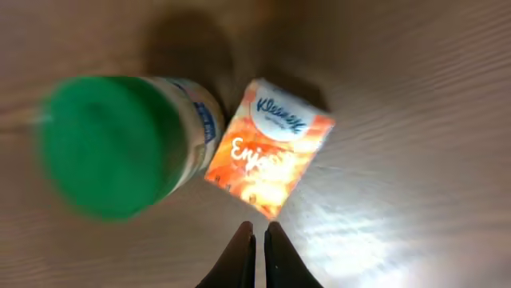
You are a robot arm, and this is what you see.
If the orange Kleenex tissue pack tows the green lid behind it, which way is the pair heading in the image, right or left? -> right
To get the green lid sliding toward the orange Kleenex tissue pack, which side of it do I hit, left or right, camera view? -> left
